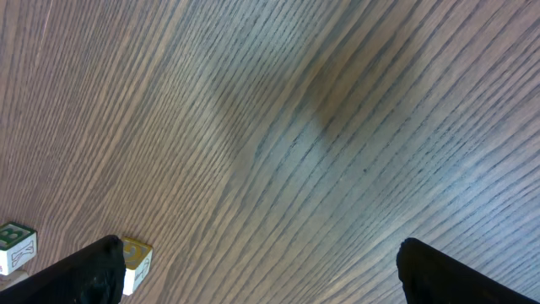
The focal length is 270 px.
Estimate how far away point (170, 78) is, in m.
0.193
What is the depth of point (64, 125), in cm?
22.1
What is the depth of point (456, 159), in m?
0.181
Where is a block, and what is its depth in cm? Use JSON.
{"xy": [18, 236], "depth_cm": 25.9}
